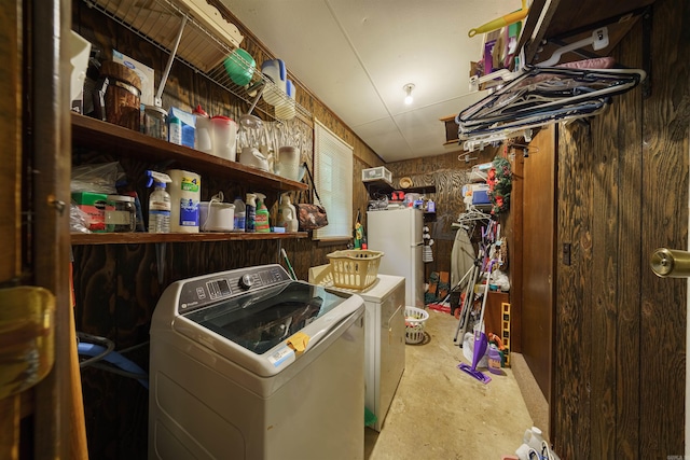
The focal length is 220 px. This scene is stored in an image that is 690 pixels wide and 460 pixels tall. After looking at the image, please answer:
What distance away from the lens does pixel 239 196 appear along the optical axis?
1368mm

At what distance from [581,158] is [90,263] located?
212 centimetres

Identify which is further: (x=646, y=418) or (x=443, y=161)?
(x=443, y=161)

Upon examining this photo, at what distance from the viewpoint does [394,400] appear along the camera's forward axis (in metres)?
1.69

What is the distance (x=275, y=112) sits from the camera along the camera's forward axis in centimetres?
162

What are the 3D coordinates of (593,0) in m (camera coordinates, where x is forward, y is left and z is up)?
(0.67, -0.75, 0.69)

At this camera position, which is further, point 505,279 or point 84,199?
point 505,279

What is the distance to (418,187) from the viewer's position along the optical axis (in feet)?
13.0

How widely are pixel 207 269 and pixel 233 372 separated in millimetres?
754

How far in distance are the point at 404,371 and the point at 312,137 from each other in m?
2.30

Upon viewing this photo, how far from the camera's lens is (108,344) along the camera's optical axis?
28.6 inches

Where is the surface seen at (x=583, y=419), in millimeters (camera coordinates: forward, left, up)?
(978, -1045, -830)

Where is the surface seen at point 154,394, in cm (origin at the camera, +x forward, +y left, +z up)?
(86, 73, -63)

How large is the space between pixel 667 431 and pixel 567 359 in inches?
18.2

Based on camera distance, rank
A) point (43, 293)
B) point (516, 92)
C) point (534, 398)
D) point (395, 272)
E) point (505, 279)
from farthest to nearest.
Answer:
1. point (395, 272)
2. point (505, 279)
3. point (534, 398)
4. point (516, 92)
5. point (43, 293)

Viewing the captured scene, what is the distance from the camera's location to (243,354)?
630 millimetres

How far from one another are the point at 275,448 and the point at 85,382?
2.59 ft

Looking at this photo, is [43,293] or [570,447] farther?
[570,447]

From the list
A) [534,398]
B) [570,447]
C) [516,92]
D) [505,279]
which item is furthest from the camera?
[505,279]

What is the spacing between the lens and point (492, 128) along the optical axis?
1.11 meters

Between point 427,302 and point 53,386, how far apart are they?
3874 millimetres

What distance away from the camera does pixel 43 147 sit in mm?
241

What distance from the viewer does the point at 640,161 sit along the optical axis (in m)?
0.75
